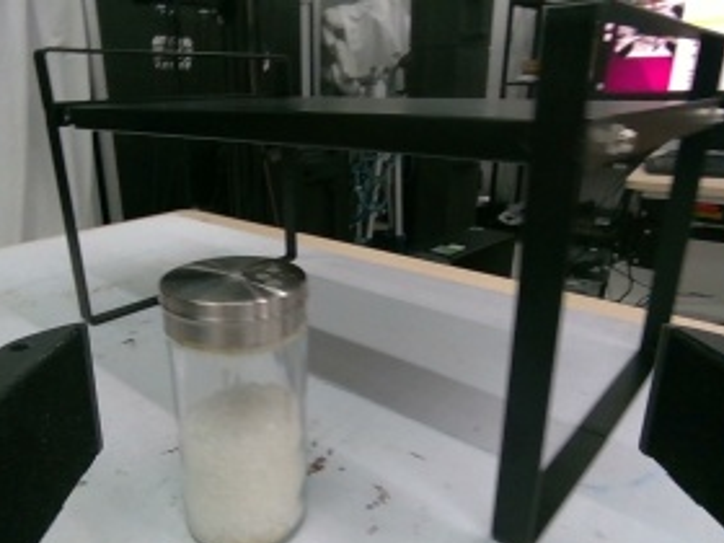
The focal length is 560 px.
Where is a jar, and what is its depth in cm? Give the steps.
Position in the image: (239, 399)
Endpoints: (178, 412), (303, 398)
Apparent size = √((303 − 178)² + (412 − 398)²) = 126 px
True size ≈ 4.2 cm
Depth = focal length × true size ÷ apparent size = 560 × 4.2 ÷ 126 = 18.7 cm
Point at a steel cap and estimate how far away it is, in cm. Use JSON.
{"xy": [231, 288], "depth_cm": 17.6}
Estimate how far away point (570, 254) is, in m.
0.162
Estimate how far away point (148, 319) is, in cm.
40.8
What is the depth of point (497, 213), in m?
3.224
